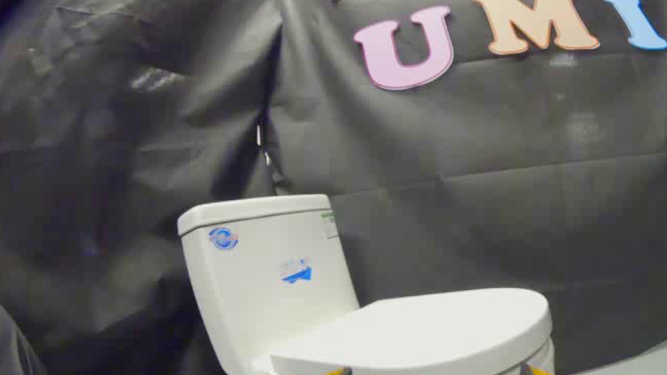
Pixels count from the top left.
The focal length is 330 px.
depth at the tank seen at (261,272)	57.5cm.
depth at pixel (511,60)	74.8cm.
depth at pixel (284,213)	67.5cm.
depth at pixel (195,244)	53.4cm.
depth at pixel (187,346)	61.1cm.
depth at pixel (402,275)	84.5cm.
